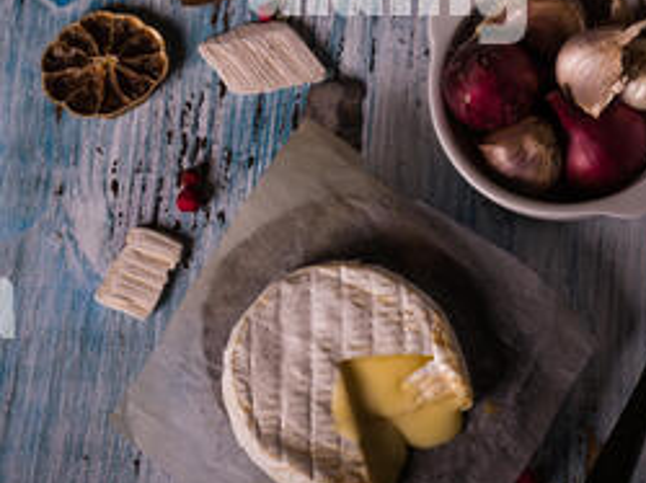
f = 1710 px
[request] how wide the red onion seen at 603,145 is?
[reply] 0.050 m or so.
[request] the dried citrus slice seen at 104,65 how wide
[reply] Best guess: 0.060 m.
[request] how far between the red onion seen at 603,145 and the dried citrus slice seen at 104,65
[reply] They're about 0.251 m apart.
